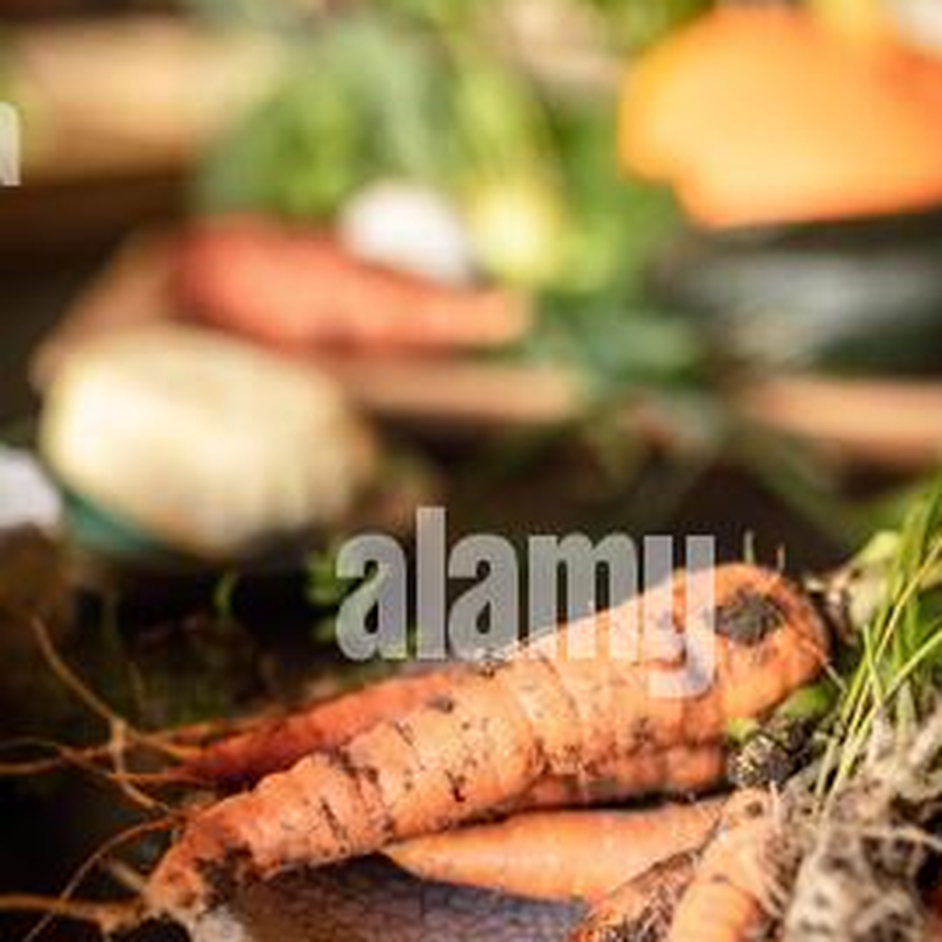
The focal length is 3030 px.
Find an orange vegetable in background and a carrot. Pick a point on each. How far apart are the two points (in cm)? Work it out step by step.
Orange vegetable in background: pixel (807, 120), depth ≈ 120.4 cm
Carrot: pixel (513, 733), depth ≈ 67.5 cm
Offset in the image plane ≈ 25.5 cm
Depth offset = 120.4 - 67.5 = 52.9 cm
Distance = sqrt(offset in the image plane^2 + depth offset^2) = sqrt(25.5^2 + 52.9^2) = 58.7 cm
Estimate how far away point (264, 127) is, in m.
1.305
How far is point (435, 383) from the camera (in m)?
1.065
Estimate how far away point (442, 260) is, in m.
1.158
